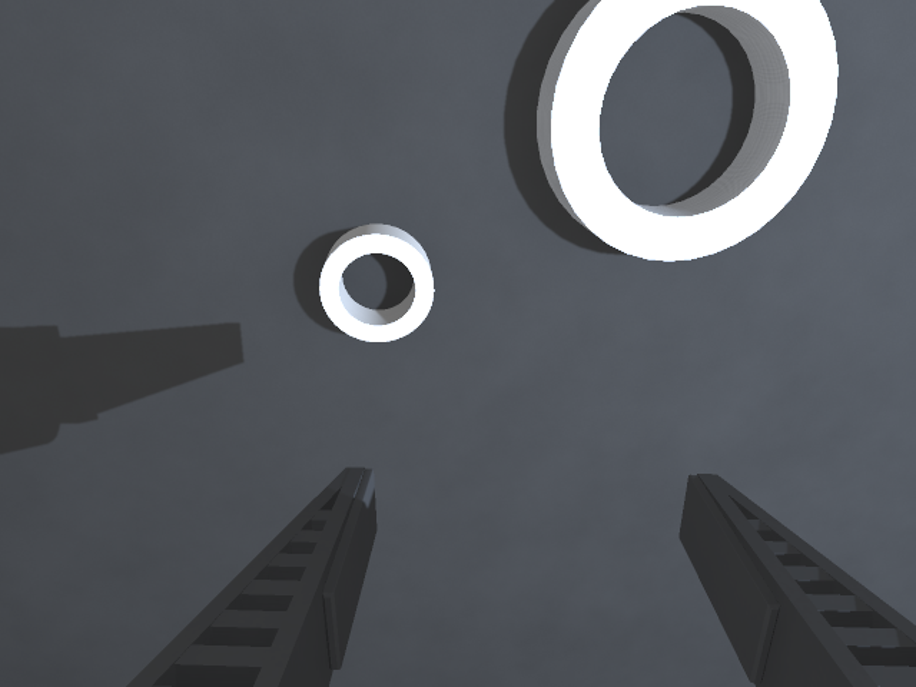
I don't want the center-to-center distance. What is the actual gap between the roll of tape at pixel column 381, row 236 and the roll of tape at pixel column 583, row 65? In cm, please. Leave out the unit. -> 6.2
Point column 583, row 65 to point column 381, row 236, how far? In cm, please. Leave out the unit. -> 9.9
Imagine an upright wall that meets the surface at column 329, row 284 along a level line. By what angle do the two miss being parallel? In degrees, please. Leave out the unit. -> 90
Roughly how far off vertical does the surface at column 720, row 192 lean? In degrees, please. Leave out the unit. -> 0
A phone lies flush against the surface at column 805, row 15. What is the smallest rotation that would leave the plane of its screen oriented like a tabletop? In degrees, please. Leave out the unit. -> 0
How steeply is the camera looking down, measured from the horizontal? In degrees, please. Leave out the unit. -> 65
